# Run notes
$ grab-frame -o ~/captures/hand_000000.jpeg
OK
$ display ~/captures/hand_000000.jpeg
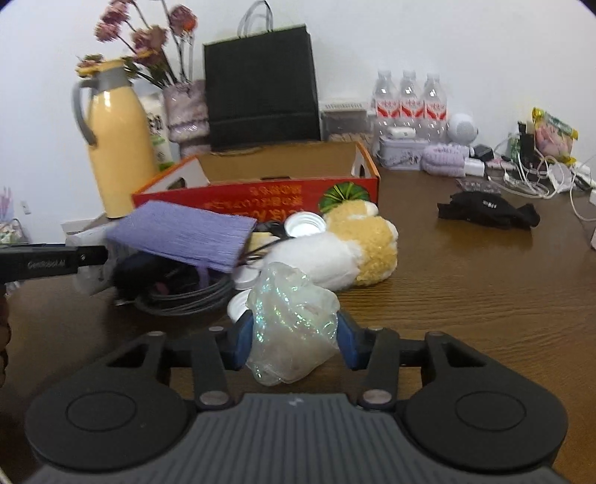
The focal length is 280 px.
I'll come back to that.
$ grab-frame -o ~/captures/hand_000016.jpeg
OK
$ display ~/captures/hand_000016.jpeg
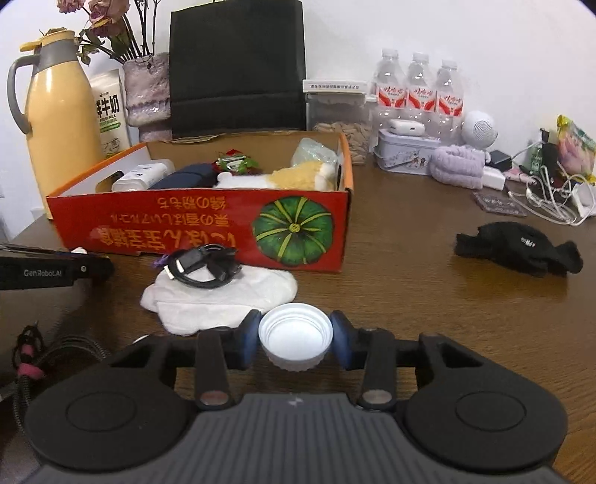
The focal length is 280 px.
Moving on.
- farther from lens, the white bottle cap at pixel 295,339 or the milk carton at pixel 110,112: The milk carton
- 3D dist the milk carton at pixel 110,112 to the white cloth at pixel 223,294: 50.5 centimetres
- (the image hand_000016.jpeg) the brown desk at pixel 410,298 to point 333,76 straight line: 47.2 centimetres
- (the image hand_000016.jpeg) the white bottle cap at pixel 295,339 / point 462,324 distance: 12.8 centimetres
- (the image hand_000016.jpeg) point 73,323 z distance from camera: 16.4 centimetres
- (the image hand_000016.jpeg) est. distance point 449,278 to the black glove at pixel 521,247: 8.5 centimetres
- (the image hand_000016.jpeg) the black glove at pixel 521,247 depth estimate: 19.6 centimetres
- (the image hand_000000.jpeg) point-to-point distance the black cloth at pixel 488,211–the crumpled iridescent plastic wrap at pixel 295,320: 32.0 centimetres
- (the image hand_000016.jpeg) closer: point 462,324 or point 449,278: Point 462,324
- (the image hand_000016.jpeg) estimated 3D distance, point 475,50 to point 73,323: 74.8 centimetres
